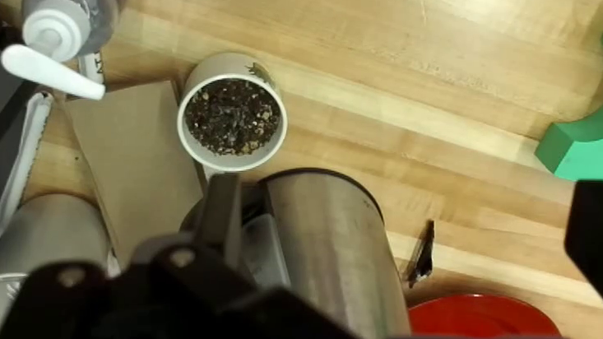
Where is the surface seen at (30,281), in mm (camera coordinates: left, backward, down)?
(46, -104, 19)

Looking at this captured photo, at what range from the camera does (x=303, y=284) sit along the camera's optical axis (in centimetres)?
44.6

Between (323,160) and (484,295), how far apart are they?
0.226 m

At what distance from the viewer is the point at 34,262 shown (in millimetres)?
433

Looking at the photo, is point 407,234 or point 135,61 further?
point 407,234

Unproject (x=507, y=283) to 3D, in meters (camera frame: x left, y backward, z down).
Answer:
(-0.210, -0.628, 0.116)

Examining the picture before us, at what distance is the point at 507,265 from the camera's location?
0.616 metres

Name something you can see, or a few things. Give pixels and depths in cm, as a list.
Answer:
- small white pot (231, 117): 45.7 cm
- steel kettle (328, 248): 46.7 cm

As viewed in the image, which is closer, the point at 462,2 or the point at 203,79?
the point at 203,79

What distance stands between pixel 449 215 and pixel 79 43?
15.49 inches

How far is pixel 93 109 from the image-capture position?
45.6 centimetres

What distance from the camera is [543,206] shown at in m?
0.583

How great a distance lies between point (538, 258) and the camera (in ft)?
2.020

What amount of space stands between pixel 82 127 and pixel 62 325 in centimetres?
39.6

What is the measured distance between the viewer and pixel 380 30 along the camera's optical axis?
1.555ft

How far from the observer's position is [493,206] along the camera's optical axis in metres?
0.577

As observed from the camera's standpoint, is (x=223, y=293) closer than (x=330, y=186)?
Yes

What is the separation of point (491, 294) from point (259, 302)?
0.585m
